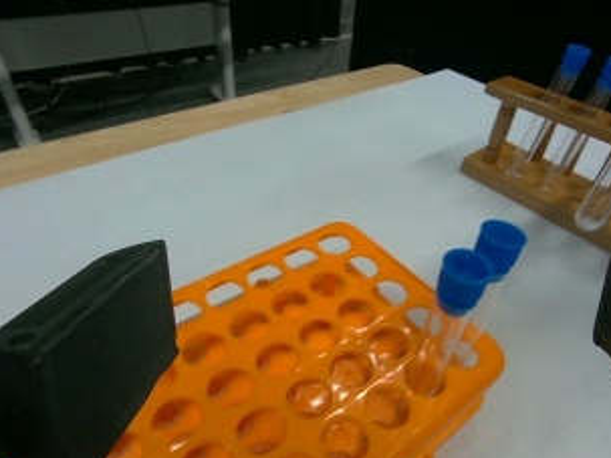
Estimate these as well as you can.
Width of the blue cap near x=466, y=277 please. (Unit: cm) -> 1.4cm.
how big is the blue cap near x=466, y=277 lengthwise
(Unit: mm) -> 22mm.
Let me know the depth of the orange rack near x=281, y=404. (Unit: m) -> 0.171m.
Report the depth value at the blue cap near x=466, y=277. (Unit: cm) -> 14.3cm.
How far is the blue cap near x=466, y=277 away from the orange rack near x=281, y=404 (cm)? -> 8.8cm.
